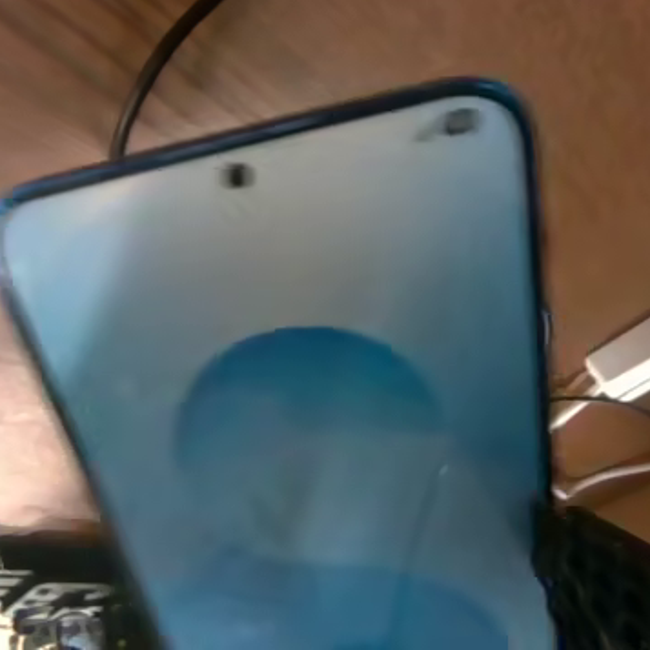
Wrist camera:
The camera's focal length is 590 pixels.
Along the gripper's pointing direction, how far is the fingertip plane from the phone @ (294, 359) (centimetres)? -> 0.9
